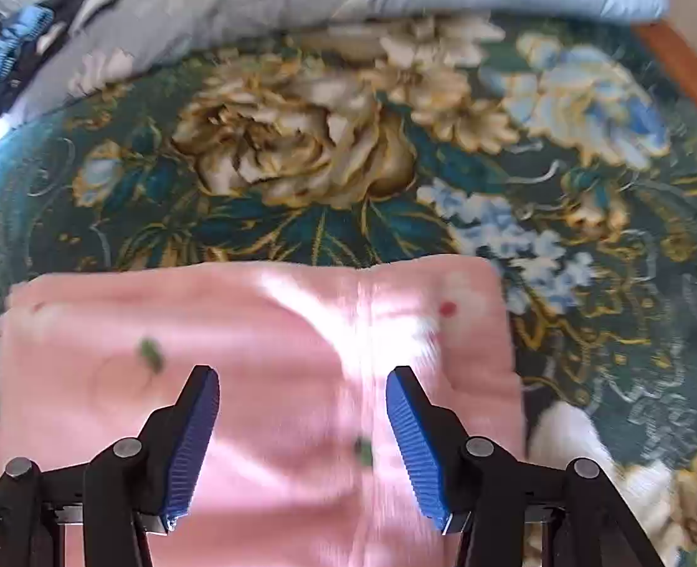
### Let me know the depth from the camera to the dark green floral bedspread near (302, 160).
~0.281 m

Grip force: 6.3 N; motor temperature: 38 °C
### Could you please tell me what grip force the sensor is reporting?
The sensor is reporting a grip force of 6.3 N.

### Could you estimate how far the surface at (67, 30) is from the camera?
~0.383 m

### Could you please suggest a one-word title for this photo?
Laundry

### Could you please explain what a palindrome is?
A palindrome is a word or phrase that reads the same forwards and backwards, such as "level".

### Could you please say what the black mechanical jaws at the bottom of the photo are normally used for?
Grasping and holding objects

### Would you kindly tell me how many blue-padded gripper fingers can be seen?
Two fingers

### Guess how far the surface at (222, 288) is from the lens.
~0.160 m

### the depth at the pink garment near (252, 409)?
~0.141 m

